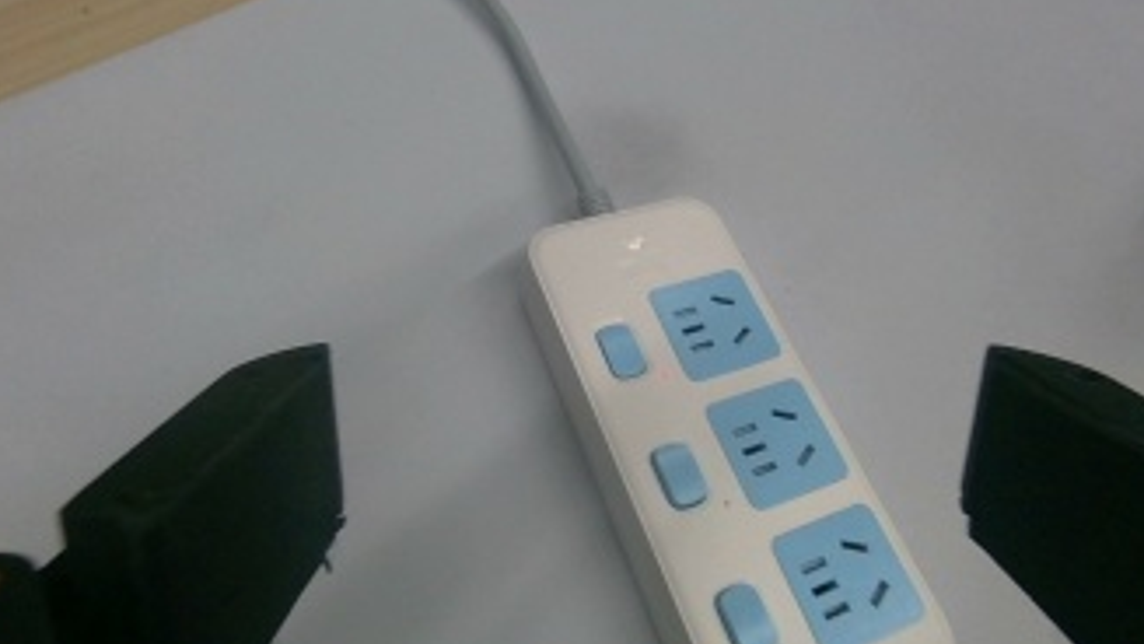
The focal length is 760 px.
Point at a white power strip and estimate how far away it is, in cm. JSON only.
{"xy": [802, 631], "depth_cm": 19.9}
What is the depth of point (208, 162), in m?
0.276
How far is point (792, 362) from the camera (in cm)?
24.0
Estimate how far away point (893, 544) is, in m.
0.215
